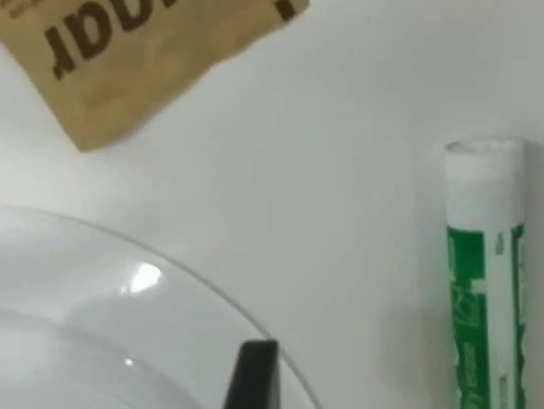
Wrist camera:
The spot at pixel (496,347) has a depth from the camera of 7.4 inches.
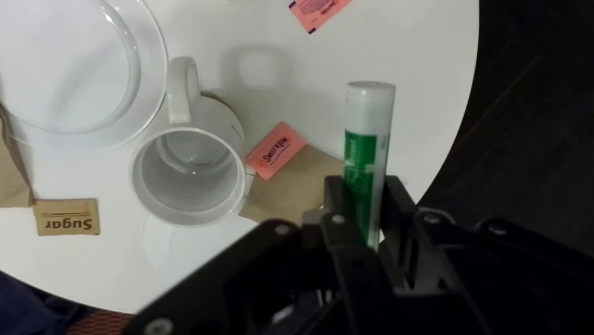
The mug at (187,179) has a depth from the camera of 15.5 inches.
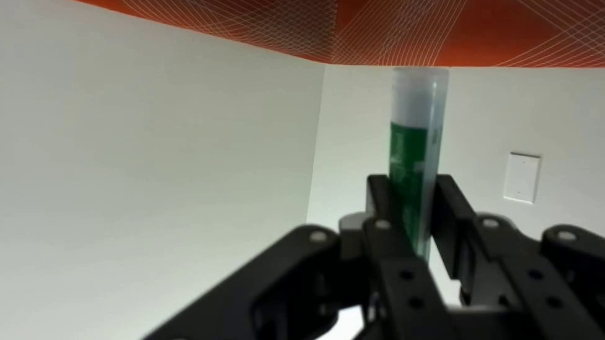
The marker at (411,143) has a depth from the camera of 5.7 inches.
